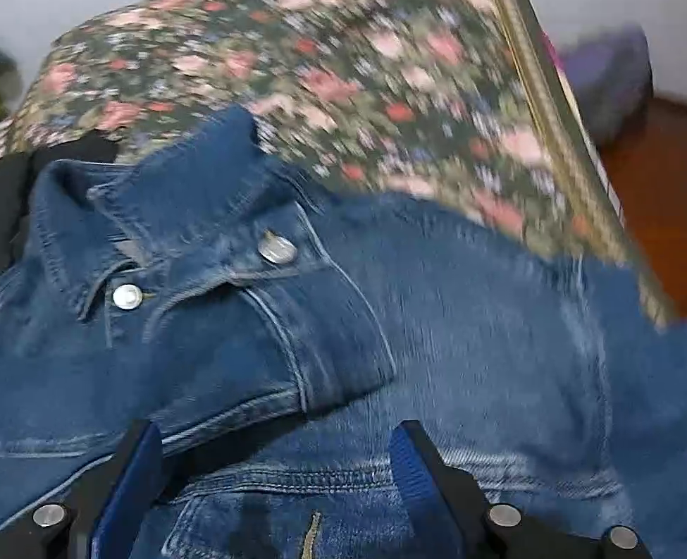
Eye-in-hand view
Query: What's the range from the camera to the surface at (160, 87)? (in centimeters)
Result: 46.6 centimeters
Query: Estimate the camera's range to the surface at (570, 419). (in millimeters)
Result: 163 millimeters
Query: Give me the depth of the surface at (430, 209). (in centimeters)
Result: 24.7 centimeters
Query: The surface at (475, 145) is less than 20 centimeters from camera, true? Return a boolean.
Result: False
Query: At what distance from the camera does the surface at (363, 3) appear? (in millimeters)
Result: 493 millimeters
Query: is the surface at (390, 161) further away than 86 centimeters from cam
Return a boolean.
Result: False
